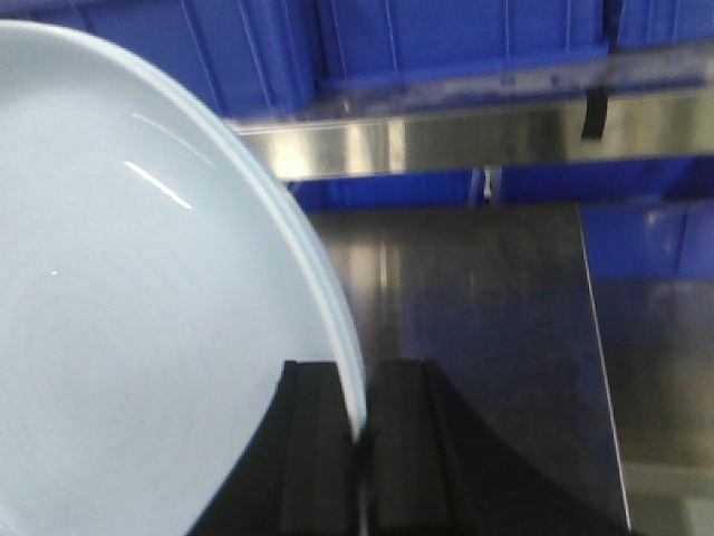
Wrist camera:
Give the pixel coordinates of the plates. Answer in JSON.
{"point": [135, 290]}
